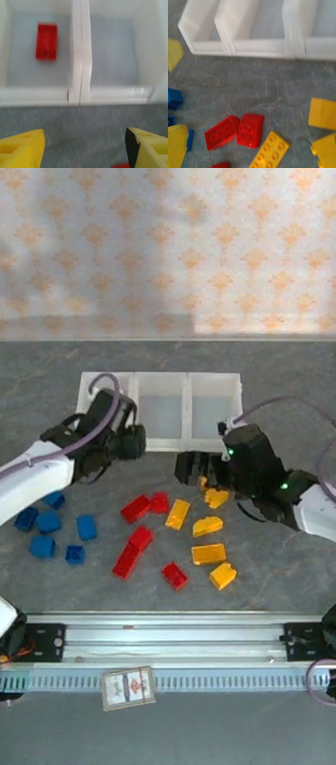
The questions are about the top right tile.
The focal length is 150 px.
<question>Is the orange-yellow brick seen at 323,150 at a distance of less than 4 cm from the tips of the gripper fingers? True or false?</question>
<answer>false</answer>
